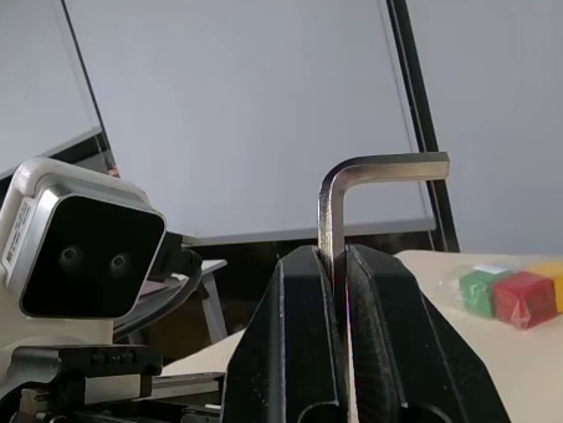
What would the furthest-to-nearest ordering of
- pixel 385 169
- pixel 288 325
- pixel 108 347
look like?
pixel 108 347 > pixel 385 169 > pixel 288 325

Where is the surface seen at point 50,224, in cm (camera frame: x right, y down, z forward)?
(-6.4, 0.4, 13.3)

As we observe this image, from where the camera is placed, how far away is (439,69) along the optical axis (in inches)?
34.88

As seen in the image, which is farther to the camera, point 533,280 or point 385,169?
point 533,280

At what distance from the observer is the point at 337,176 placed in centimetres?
9.8

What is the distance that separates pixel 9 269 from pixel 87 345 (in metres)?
0.034

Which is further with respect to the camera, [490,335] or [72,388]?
[490,335]

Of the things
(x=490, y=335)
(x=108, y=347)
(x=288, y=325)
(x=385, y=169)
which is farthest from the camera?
(x=490, y=335)

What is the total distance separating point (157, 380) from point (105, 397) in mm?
28

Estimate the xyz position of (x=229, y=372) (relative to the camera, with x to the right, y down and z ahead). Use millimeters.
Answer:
(-7, 22, 64)

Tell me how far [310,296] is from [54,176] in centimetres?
10.0

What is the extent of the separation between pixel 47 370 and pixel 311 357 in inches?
3.69

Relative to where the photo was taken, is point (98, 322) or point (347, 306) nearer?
point (347, 306)

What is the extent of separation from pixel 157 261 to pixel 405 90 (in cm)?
82.5

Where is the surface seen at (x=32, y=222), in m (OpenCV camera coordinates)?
(-0.070, 0.003, 0.135)

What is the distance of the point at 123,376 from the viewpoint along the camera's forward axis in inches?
5.53

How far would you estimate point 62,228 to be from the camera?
0.136 meters

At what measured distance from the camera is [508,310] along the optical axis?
1.596 feet

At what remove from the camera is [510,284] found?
0.493 meters

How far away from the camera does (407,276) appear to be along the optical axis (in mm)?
76

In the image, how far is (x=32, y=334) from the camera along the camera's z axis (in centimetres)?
14.0

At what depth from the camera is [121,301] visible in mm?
157
